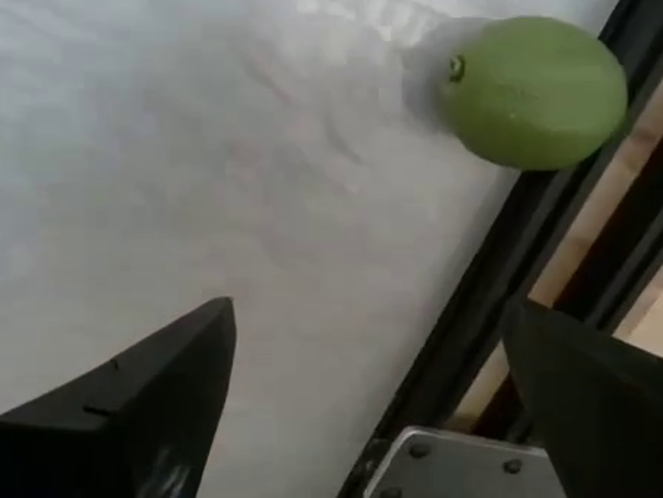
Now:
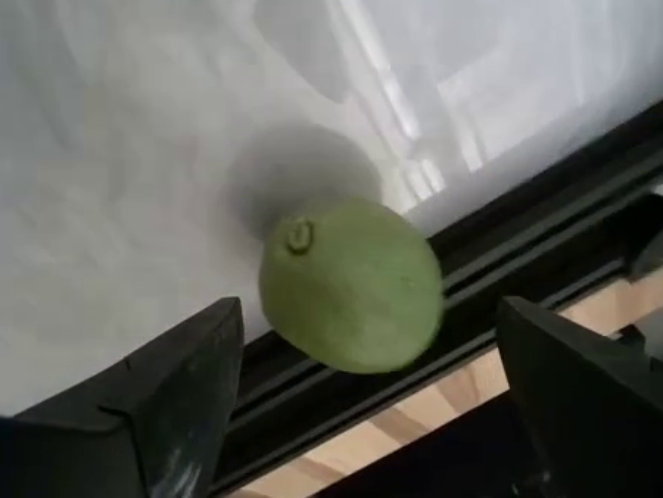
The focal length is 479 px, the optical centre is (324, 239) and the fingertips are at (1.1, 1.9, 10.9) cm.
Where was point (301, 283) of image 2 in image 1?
[470, 96]
